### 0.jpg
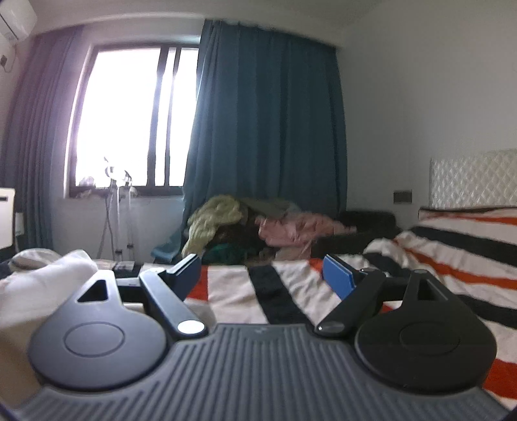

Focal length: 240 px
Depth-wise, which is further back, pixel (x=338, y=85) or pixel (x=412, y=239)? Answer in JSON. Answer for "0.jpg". {"answer": "pixel (x=338, y=85)"}
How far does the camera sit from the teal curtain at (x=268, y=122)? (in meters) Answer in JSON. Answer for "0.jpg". {"answer_m": 1.9}
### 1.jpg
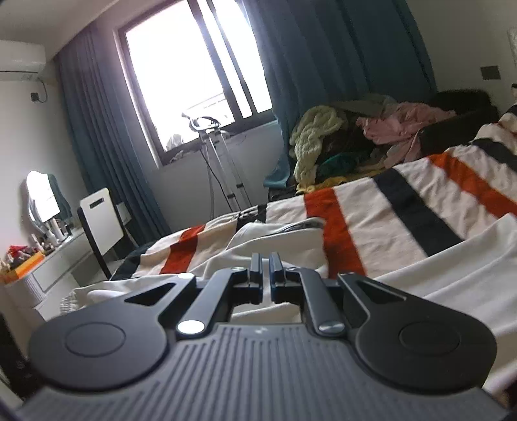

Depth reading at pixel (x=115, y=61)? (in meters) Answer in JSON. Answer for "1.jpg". {"answer_m": 1.6}
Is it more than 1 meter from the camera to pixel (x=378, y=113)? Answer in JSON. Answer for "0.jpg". {"answer": true}
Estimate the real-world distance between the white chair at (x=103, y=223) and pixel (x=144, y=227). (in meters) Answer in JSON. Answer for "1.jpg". {"answer_m": 0.6}
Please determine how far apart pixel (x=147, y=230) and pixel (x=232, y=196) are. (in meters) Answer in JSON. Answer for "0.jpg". {"answer_m": 0.7}
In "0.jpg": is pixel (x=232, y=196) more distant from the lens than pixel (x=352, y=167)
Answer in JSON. {"answer": false}
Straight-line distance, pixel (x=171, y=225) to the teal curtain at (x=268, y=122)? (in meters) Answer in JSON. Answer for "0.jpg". {"answer_m": 1.1}
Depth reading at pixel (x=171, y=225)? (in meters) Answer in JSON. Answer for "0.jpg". {"answer_m": 1.7}
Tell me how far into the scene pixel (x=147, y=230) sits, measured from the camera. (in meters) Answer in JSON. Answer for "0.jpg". {"answer_m": 1.7}
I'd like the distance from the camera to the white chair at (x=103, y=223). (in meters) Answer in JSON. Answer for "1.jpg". {"answer_m": 1.3}
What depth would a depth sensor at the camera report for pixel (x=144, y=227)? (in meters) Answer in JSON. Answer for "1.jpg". {"answer_m": 1.9}
